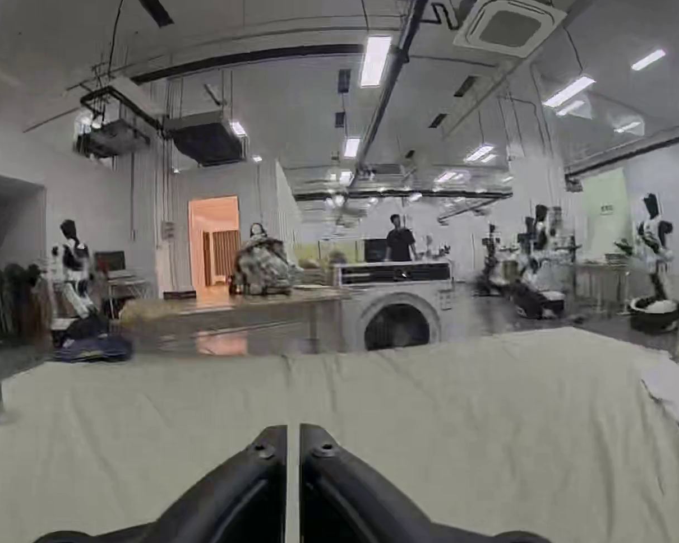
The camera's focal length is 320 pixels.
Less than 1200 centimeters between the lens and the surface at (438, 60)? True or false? true
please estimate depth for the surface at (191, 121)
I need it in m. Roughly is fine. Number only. 4.70
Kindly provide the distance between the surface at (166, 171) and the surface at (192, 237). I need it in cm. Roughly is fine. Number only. 157
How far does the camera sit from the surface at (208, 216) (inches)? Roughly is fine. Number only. 257
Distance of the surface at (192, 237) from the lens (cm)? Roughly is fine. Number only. 634
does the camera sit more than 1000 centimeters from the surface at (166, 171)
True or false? false
